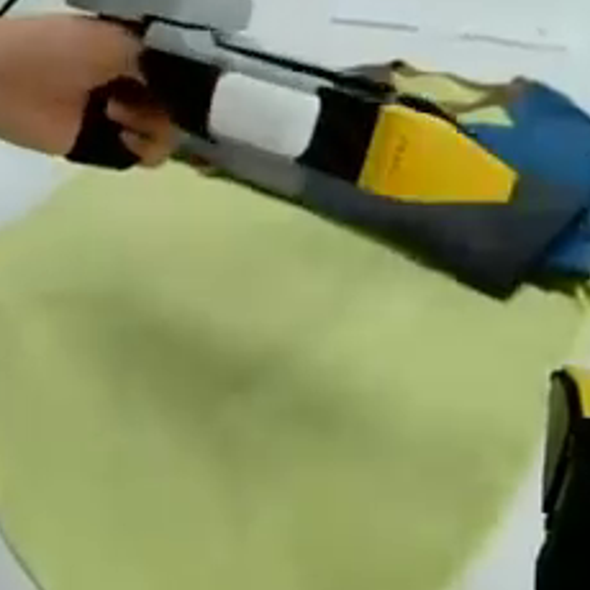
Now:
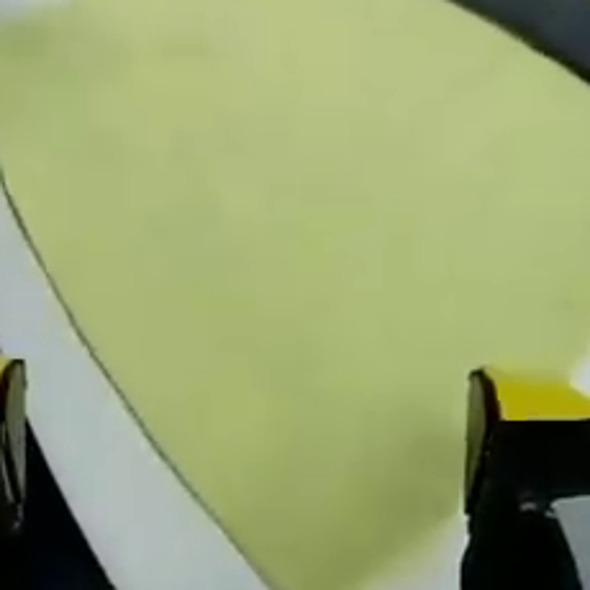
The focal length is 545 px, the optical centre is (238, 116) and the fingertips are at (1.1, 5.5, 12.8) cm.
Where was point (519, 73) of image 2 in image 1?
[406, 289]
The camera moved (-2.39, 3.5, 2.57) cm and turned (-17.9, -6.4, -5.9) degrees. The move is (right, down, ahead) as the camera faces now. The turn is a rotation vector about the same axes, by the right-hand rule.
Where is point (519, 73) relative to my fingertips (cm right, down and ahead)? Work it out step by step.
Match in image 1: (406, 289)
Lens distortion: too large to triangulate
Depth: about 21.5 cm
Right of the camera: about 12.2 cm
Down from the camera: about -1.9 cm
From the fingertips = (right, down, depth) - fingertips = (12.2, -1.9, 21.5) - (1.1, 5.5, 12.8) = (11.1, -7.4, 8.7) cm
Would the fingertips close on that exact spot? no
